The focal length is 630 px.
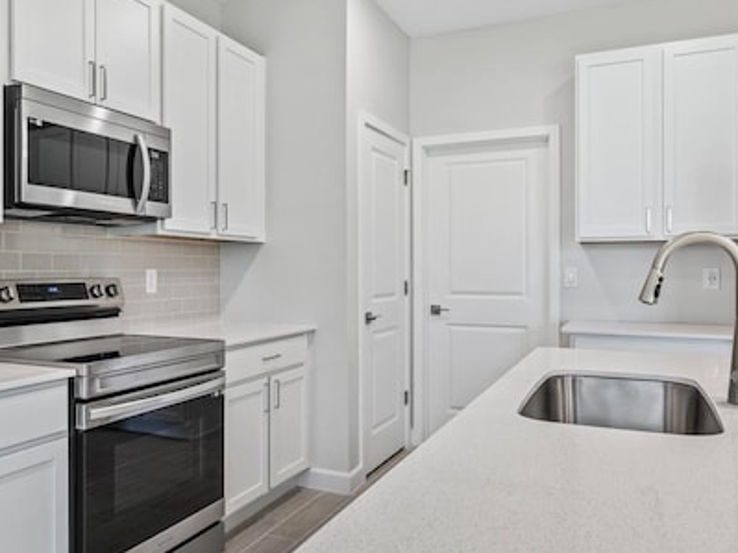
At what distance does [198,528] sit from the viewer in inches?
96.5

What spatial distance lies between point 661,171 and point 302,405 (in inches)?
89.8

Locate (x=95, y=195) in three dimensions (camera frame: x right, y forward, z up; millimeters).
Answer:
(-1039, 2341, 308)

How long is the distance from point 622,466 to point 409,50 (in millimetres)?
3773

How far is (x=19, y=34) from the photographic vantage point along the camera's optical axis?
208 centimetres

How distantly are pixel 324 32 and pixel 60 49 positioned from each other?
1.52 metres

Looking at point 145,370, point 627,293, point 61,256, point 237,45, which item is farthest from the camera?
point 627,293

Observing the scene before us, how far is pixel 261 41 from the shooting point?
140 inches

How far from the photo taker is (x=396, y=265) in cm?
406

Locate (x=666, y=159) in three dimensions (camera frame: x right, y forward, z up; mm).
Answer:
(1575, 3459, 620)

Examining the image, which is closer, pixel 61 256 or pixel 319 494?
pixel 61 256

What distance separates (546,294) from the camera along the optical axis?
4.02 metres

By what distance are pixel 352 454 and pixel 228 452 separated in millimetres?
887

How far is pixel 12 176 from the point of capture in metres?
2.06

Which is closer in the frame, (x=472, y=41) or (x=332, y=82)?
(x=332, y=82)

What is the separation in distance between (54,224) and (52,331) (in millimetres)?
454

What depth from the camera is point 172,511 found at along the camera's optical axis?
231 cm

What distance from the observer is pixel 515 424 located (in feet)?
4.23

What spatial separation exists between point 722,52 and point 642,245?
1.08 meters

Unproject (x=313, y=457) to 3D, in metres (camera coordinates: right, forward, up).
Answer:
(-0.31, 3.43, -0.98)

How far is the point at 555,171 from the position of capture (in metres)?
3.97

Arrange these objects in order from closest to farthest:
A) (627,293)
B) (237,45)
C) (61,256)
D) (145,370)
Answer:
(145,370) → (61,256) → (237,45) → (627,293)

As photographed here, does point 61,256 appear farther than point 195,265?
No
